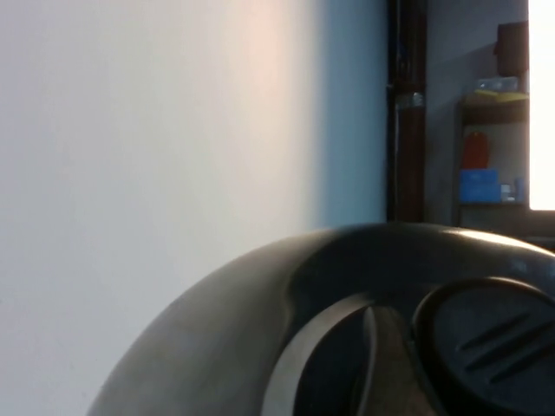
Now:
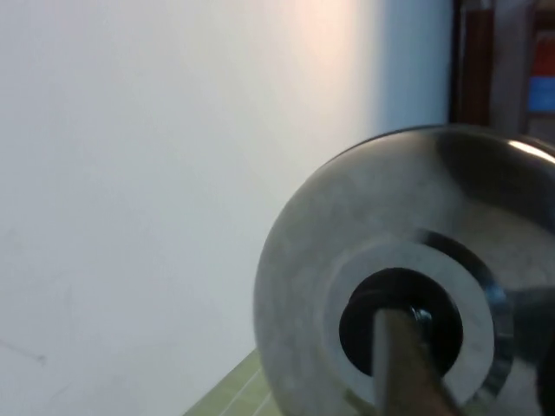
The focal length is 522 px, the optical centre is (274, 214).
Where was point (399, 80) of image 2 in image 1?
[339, 170]
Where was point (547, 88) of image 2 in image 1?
[477, 180]
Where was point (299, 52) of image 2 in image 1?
[241, 141]
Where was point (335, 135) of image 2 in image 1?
[279, 221]
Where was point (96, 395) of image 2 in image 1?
out of view
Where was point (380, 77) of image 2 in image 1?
[321, 167]
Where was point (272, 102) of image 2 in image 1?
[215, 188]
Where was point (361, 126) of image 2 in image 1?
[305, 213]
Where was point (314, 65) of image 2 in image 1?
[256, 153]
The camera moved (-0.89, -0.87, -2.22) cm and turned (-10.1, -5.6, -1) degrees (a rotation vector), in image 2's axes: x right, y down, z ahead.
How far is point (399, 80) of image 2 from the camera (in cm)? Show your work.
Match in image 1: (339, 170)
Lens distortion: small
Corrected for the turn = (339, 170) rotated by (10.1, 5.6, 1) degrees = (396, 75)
Disparity in y = 75 − 80 = -5 px, too small to triangulate
Estimated depth ≈ 141.5 cm
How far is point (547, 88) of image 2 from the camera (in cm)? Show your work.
Match in image 1: (477, 180)
Lens distortion: small
Corrected for the turn = (477, 180) rotated by (10.1, 5.6, 1) degrees = (547, 86)
Disparity in y = 86 − 88 = -2 px, too small to triangulate
Estimated depth ≈ 233.9 cm
